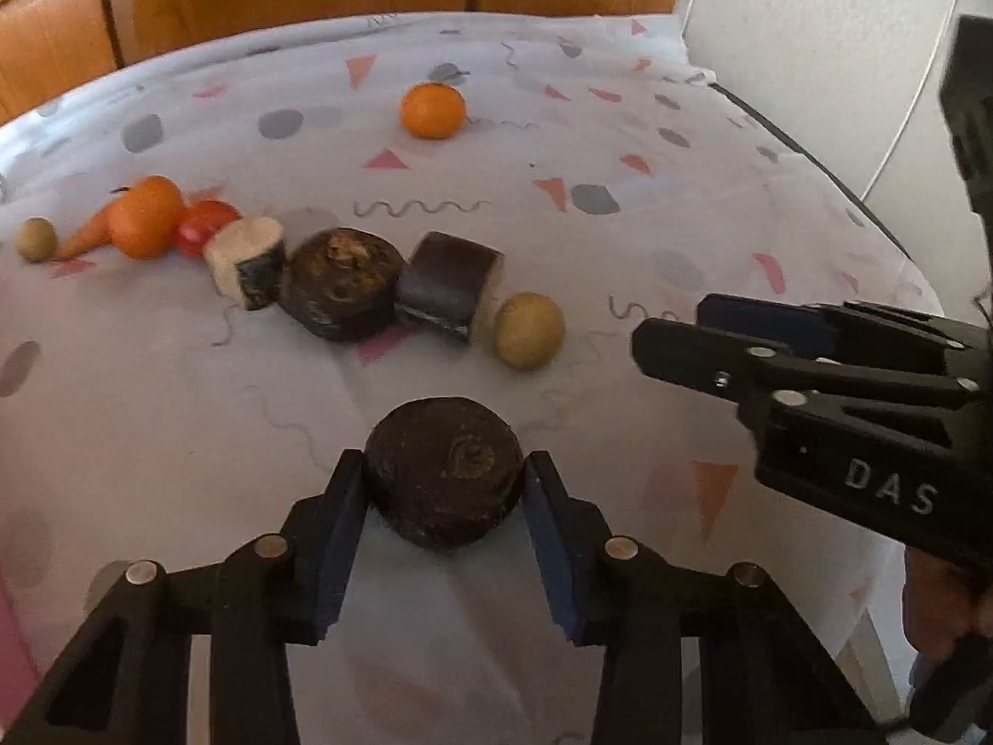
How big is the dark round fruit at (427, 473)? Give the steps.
True size: about 4.0 cm
Endpoints: (366, 473), (521, 473)
Size in pixels = 521 - 366 = 155 px
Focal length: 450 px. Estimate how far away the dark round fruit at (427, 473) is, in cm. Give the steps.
Depth = focal length * true size / size in pixels = 450 * 4.0 / 155 = 11.6 cm
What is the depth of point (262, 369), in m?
0.14
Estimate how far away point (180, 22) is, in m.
0.28
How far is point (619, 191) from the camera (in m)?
0.24
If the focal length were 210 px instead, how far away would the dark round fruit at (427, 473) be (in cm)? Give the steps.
Depth = focal length * true size / size in pixels = 210 * 4.0 / 155 = 5.4 cm
